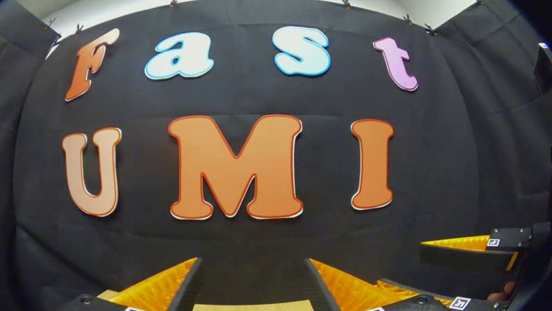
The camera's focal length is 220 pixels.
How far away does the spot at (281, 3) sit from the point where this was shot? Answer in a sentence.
The distance from the camera to the spot at (281, 3) is 595 millimetres.

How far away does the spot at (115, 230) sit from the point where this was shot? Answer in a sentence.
The distance from the camera to the spot at (115, 230) is 484 millimetres.

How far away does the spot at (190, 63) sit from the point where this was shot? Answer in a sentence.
The distance from the camera to the spot at (190, 63) is 528 millimetres.

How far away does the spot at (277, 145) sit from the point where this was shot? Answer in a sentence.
The distance from the camera to the spot at (277, 145) is 545 millimetres.

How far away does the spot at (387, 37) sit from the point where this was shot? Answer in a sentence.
The distance from the camera to the spot at (387, 37) is 635 millimetres.

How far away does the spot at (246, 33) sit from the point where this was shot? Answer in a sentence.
The distance from the camera to the spot at (246, 33) is 568 millimetres.

